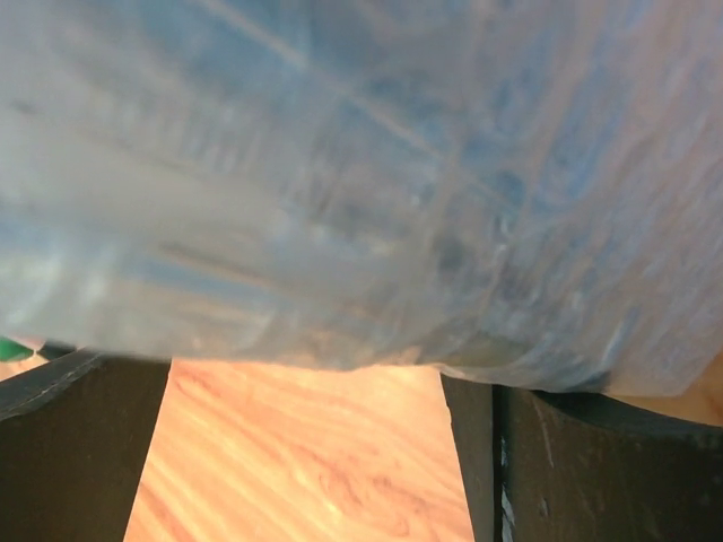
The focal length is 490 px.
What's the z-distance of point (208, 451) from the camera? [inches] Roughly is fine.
10 inches

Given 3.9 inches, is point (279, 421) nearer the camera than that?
Nope

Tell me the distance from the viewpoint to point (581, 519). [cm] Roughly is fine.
7 centimetres

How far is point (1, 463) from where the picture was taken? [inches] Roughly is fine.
3 inches

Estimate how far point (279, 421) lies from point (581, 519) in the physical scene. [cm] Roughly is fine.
18 centimetres

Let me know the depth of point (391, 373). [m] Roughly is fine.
0.19 metres

